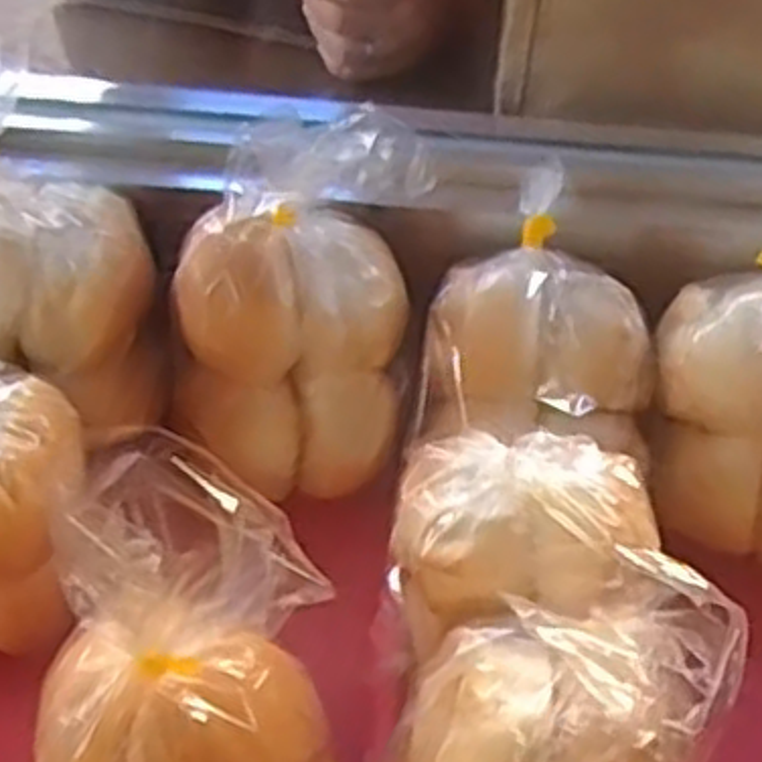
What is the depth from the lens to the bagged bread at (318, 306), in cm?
55.3
